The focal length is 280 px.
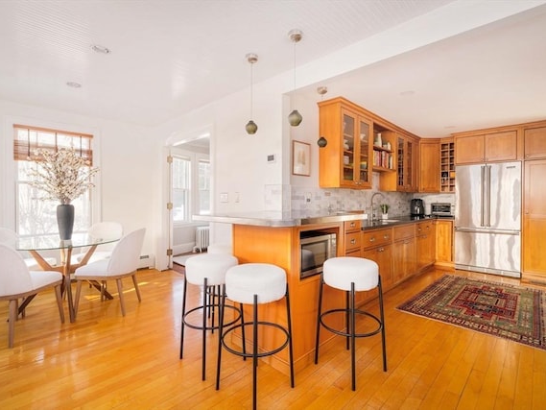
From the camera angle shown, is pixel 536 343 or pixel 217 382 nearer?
pixel 217 382

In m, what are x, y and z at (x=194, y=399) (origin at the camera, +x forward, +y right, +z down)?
(1.68, -0.47, 1.18)

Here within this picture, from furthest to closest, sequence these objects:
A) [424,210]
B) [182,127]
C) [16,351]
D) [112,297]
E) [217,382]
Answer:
[424,210] > [182,127] > [112,297] > [16,351] > [217,382]

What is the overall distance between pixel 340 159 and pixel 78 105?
3.55 m

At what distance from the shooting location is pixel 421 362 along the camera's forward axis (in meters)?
2.06

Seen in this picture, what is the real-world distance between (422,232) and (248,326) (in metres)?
3.49

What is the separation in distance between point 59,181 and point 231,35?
2.38 meters

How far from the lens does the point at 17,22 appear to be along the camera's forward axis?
199 centimetres

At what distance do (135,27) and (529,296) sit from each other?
5081 mm

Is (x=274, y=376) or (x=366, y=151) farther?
(x=366, y=151)

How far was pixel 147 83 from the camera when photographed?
120 inches

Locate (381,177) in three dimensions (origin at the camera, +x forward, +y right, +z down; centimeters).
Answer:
(468, 183, -47)

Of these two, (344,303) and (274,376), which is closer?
(274,376)

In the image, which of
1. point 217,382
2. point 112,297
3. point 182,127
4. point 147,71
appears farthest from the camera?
point 182,127

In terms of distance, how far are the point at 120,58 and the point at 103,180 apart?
8.15ft

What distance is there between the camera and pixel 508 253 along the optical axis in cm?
434

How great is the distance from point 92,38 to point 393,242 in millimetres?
3753

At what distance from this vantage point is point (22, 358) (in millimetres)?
2120

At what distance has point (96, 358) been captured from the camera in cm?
213

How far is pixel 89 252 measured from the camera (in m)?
3.27

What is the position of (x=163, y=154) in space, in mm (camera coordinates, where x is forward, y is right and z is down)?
(4700, -1846, -861)

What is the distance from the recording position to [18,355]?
2.16m

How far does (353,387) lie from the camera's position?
175 cm
